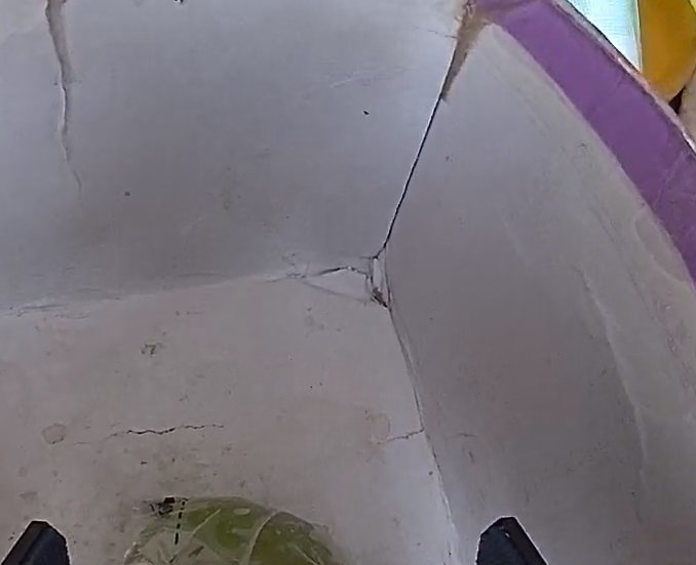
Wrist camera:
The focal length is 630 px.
From the lens, the spot at (29, 388) is about sixteen centimetres away.
The depth of the spot at (45, 454) is fifteen centimetres.
From where the picture was taken, the spot at (260, 388) is about seventeen centimetres away.
Along the camera's viewing axis, the spot at (445, 536) is sixteen centimetres out.
The distance from the camera to the spot at (351, 321) is nineteen centimetres.
Looking through the camera, the spot at (353, 234) is about nineteen centimetres away.
Relative to the camera, the spot at (667, 427) sits at a depth of ten centimetres.
